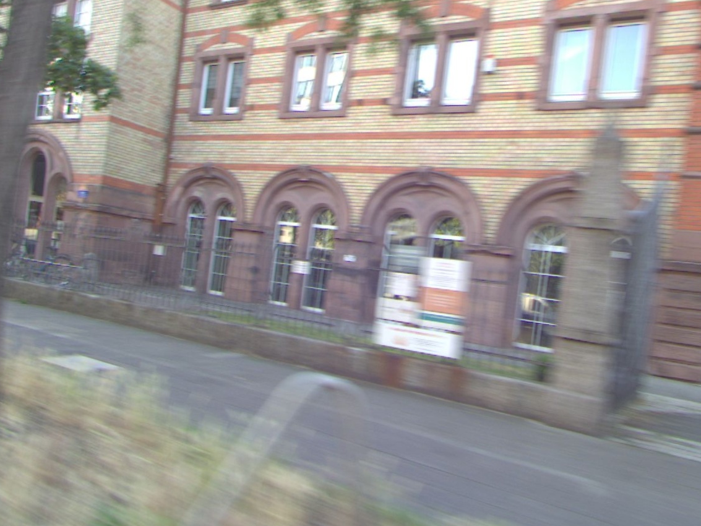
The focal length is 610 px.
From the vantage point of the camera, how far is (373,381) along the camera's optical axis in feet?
23.3

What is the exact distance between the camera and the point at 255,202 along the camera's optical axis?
652 inches

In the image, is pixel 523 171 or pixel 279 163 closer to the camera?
pixel 523 171

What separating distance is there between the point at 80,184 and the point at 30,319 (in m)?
9.11

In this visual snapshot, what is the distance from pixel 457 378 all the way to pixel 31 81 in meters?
4.63

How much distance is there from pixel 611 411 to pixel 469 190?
7532 mm

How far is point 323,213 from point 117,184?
5.97 m

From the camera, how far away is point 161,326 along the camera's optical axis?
9212 mm

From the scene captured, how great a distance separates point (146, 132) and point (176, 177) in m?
1.44

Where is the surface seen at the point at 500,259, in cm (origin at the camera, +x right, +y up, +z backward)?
(314, 6, -1259)

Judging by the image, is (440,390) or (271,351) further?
(271,351)

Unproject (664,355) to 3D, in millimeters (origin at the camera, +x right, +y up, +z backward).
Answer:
(5562, -1576, -10465)

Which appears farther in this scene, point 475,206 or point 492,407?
point 475,206

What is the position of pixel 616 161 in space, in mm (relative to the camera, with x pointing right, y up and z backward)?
(2562, 941, -5781)

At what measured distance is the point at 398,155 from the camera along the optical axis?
1424 centimetres

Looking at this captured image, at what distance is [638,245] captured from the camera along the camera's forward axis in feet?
21.8

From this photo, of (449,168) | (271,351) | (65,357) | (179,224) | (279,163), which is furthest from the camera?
(179,224)

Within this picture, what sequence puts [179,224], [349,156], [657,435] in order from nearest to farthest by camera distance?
[657,435], [349,156], [179,224]

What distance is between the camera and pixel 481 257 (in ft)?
42.1

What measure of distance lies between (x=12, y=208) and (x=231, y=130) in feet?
43.6

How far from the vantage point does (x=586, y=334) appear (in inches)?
224

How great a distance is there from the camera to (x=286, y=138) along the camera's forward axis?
16.2 metres

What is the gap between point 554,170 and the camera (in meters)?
12.1
